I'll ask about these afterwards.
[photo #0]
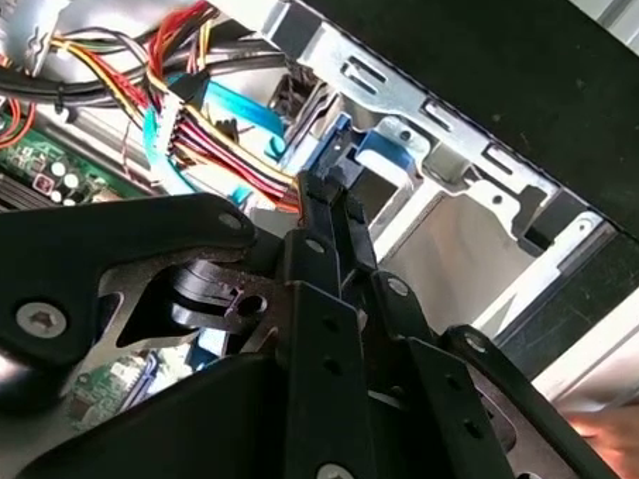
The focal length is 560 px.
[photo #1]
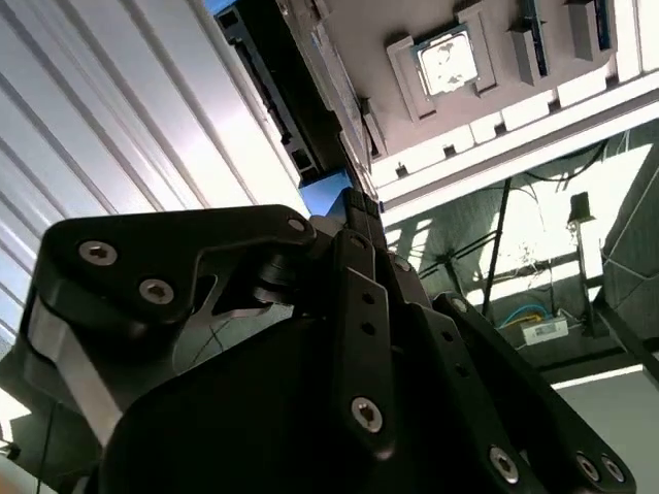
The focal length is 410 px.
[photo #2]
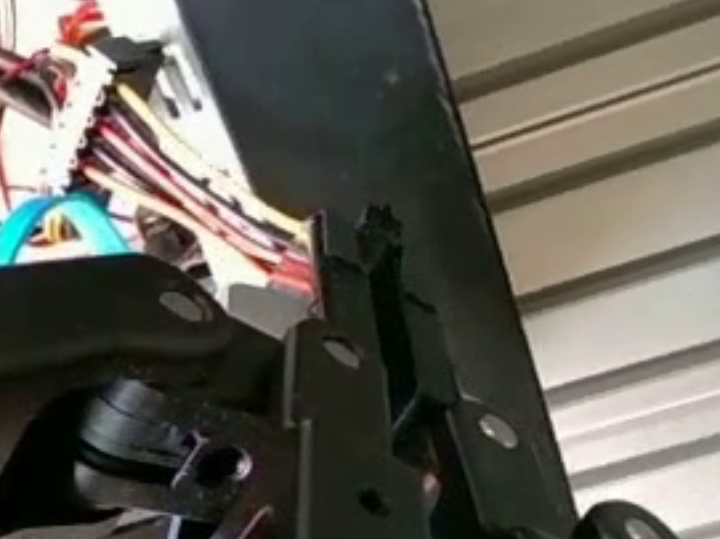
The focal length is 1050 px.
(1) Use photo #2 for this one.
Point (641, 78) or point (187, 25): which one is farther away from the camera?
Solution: Point (641, 78)
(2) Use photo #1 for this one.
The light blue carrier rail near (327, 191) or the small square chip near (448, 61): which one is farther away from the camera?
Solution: The small square chip
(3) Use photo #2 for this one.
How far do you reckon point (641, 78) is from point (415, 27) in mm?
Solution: Roughly 201 millimetres
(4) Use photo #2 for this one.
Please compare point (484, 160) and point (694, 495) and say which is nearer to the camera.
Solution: Point (484, 160)
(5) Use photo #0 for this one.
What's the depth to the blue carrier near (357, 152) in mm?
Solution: Roughly 169 millimetres
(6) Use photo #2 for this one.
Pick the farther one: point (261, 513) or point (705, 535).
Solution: Point (705, 535)
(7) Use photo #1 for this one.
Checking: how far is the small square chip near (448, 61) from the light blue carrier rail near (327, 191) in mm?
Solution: Roughly 160 millimetres
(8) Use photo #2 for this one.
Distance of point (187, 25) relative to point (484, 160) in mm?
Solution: Roughly 203 millimetres
